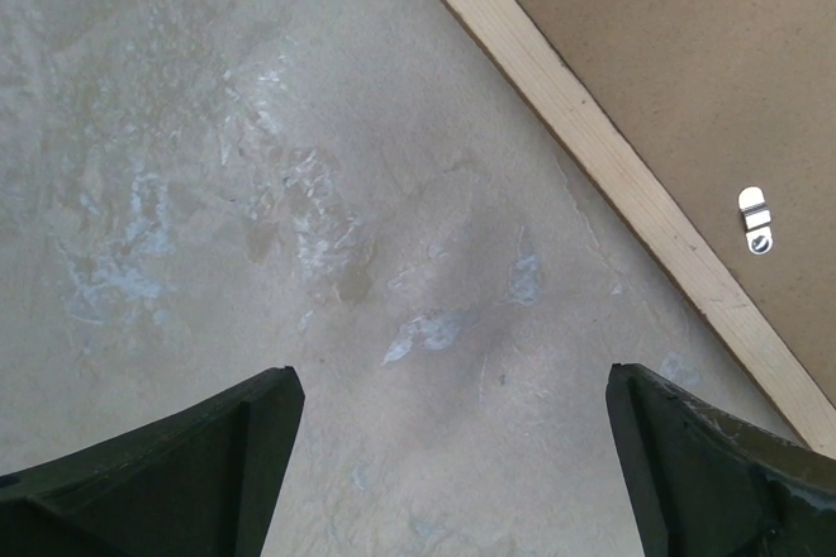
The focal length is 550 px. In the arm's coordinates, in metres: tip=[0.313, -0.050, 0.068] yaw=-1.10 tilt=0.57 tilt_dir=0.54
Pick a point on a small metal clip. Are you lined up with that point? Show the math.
Small metal clip: at (750, 199)
Where the gripper would land: (469, 314)
Offset right in the picture ≈ 0.098 m
Offset up in the picture ≈ 0.044 m
Picture right, in the arm's axes = (cos(yaw), sin(yaw)) = (cos(-1.10), sin(-1.10)) = (0.454, -0.891)
Picture up, in the arm's axes = (-sin(yaw), cos(yaw)) = (0.891, 0.454)
Move = offset right * picture right + offset up * picture up = 0.098 * (0.454, -0.891) + 0.044 * (0.891, 0.454) = (0.084, -0.067) m
Target = tip + move = (0.313, -0.050) + (0.084, -0.067) = (0.397, -0.117) m
Distance to move = sqrt(0.084^2 + (-0.067)^2) = 0.107 m
Lined up (within 0.02 m)? 0.107 >= 0.02, so no
